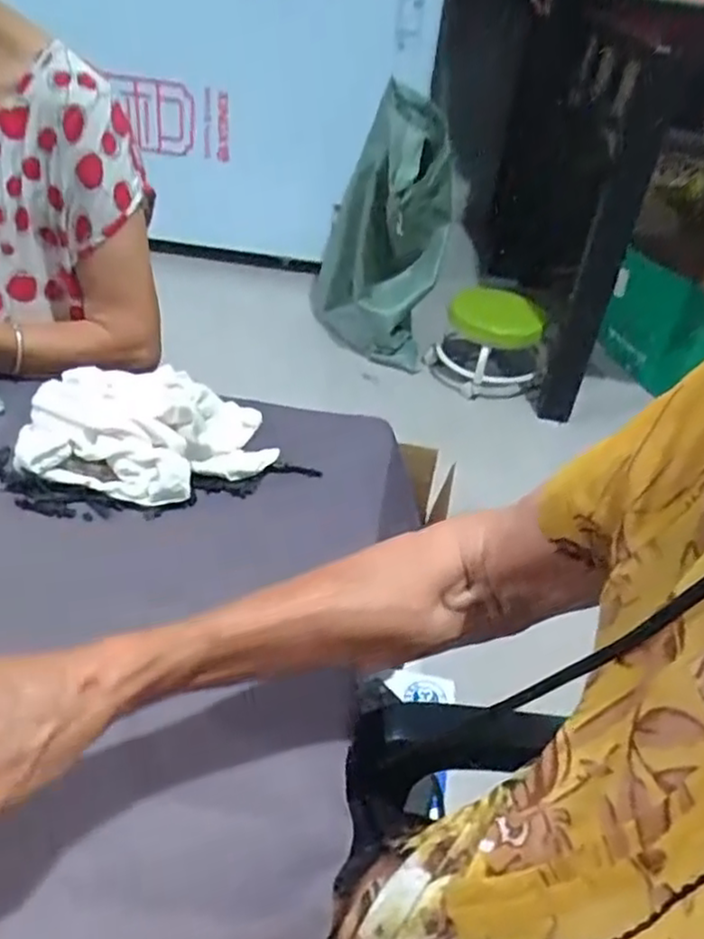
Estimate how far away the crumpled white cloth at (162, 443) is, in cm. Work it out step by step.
Edges: (34, 394), (276, 462)
Actual size ≈ 21.8 cm
Size in pixels = sqrt((276 - 34)^2 + (462 - 394)^2) = 251 px
Focal length ≈ 710 px
Depth = focal length * actual size / size in pixels = 710 * 21.8 / 251 = 61.7 cm
